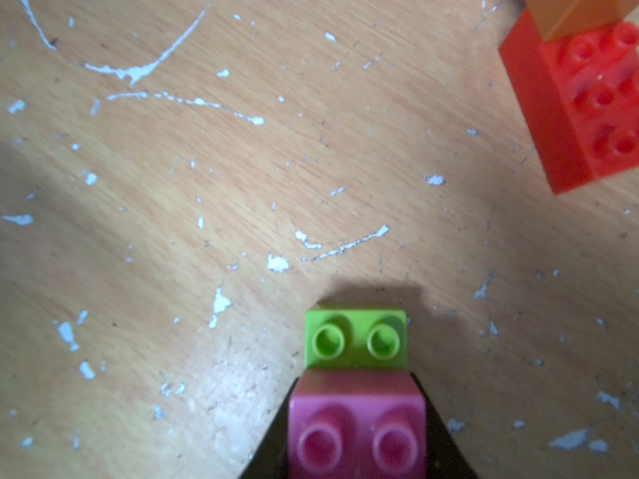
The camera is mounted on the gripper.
Work out how far the pink brick @ (356, 423) is from point (431, 282). [millimeters]
=> approx 56 millimeters
From the camera's point of view, is the green brick @ (355, 339) or point (73, 440) farther away?
=> It would be point (73, 440).
For point (227, 117) and the pink brick @ (356, 423), whose distance to the camera is larger?
=> My answer is point (227, 117).
is the camera less than 230 millimeters away from point (636, 244)
True or false?
=> True
How far away from the viewer does point (479, 262) sit, in millimeters?
=> Depth: 99 millimeters.
In this picture, how far from the camera is point (431, 282), in millimeters?
=> About 100 millimeters.
Let me check the distance from point (479, 262) to the green brick @ (355, 339). [millimeters]
=> Approximately 57 millimeters.
If you stretched a string from point (636, 244) straight to point (73, 440), how long would it be, in millimeters?
=> Close to 224 millimeters.
